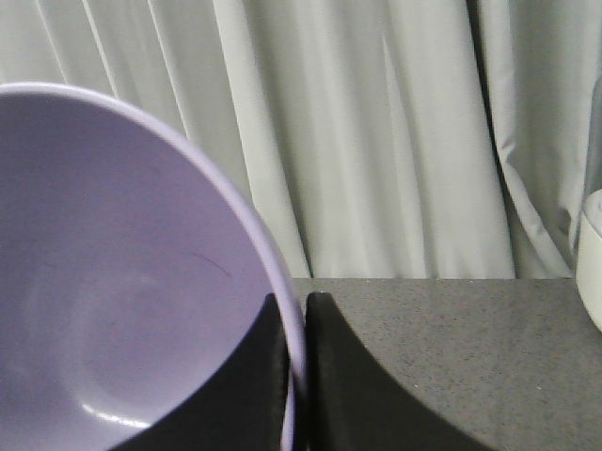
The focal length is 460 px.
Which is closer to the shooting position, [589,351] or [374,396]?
[374,396]

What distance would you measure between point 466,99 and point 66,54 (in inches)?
28.44

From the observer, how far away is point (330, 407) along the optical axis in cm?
6.9

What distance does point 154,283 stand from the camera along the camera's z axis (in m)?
0.168

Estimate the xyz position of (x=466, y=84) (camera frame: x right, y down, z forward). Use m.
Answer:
(0.225, -0.170, 0.637)

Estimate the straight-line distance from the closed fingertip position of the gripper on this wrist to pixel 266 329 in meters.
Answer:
0.027

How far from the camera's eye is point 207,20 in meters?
0.768

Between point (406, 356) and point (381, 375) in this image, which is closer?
point (381, 375)

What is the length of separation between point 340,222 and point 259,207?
164 millimetres

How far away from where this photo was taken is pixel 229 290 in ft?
0.501

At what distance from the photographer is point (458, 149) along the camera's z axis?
2.394 feet

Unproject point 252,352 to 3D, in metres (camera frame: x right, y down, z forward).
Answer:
(-0.009, 0.027, 0.086)

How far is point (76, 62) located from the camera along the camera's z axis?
885 millimetres

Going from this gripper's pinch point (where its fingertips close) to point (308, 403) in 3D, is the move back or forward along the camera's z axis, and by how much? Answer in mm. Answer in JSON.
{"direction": "back", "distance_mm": 26}

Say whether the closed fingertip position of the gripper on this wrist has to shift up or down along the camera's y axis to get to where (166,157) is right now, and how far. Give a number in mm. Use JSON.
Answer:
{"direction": "up", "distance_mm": 45}

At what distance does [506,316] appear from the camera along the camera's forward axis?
721 mm

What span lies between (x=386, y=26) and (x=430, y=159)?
224mm

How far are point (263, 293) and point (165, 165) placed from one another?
0.048 meters

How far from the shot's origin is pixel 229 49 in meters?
0.757

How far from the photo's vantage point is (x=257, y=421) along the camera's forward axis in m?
0.064

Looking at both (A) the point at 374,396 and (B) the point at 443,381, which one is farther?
(B) the point at 443,381

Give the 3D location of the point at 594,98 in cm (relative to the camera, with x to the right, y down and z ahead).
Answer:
(39.2, -14.8, 62.5)

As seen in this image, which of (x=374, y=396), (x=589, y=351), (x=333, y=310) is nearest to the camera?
(x=374, y=396)

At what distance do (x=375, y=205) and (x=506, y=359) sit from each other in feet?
1.077

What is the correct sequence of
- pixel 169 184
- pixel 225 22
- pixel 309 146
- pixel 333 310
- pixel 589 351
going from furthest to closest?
pixel 309 146, pixel 225 22, pixel 589 351, pixel 169 184, pixel 333 310

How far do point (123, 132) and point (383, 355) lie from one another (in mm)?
641

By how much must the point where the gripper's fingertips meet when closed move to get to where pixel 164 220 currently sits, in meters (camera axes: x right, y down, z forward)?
(-0.045, -0.026, 0.034)
